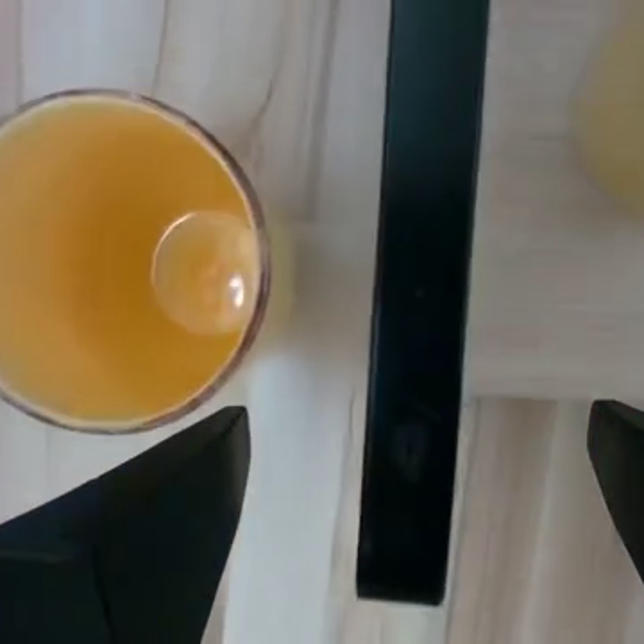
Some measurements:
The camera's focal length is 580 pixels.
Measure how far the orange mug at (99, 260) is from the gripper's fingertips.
About 0.134 m.
